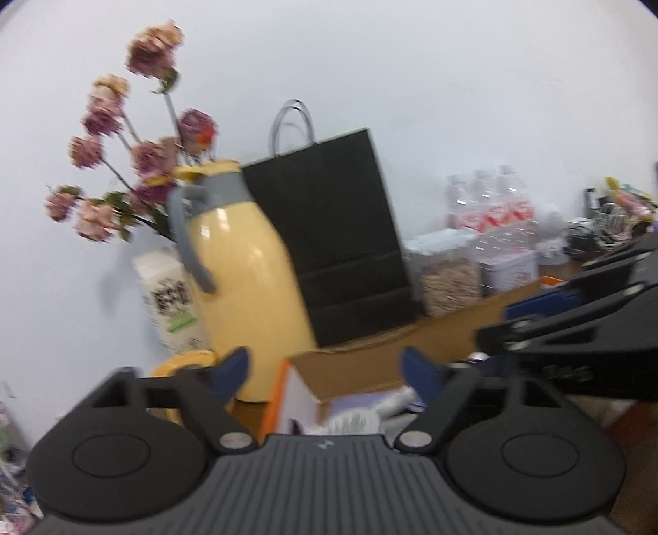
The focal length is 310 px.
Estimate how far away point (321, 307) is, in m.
0.501
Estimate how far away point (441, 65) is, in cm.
52.1
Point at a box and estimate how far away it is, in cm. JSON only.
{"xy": [513, 270], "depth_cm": 45.9}
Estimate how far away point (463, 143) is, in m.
0.552
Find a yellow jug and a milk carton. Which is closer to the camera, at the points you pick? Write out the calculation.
Yellow jug: at (234, 257), depth ≈ 34.7 cm
Milk carton: at (167, 298), depth ≈ 43.6 cm
Depths: 34.7 < 43.6
Closer: yellow jug
